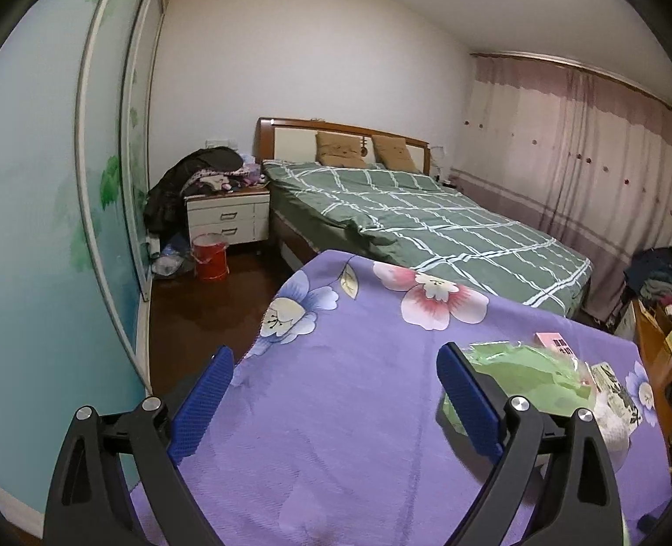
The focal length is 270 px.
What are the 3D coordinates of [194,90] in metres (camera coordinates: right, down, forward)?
(-1.048, -1.366, 1.453)

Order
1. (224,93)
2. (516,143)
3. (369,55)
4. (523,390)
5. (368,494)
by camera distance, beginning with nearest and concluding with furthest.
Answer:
(368,494) → (523,390) → (224,93) → (369,55) → (516,143)

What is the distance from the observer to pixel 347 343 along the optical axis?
0.861 feet

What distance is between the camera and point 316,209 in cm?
134.9

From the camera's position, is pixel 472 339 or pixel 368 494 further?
pixel 472 339

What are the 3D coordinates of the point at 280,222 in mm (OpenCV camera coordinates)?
(-362, -332, 1707)

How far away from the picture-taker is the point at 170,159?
5.339ft

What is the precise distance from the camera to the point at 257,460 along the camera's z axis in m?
0.146

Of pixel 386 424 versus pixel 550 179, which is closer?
pixel 386 424

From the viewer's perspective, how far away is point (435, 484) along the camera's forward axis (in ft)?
0.457

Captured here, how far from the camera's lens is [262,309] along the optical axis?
1.446m

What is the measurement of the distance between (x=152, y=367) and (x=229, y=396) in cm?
112.7

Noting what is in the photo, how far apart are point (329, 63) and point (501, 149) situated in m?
2.131

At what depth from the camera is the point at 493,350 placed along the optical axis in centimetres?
22.0

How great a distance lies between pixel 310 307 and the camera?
0.308m

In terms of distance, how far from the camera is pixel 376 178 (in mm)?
2046

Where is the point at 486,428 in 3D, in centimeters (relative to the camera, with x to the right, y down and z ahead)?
(4.7, 4.7, 6.3)

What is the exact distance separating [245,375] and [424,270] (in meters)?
0.728

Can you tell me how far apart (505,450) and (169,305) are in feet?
5.396

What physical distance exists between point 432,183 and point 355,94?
1.127m

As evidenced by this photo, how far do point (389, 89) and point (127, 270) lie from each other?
2.668 meters

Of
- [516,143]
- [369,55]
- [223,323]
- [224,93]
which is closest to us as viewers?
[223,323]

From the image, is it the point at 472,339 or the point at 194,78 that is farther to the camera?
the point at 194,78
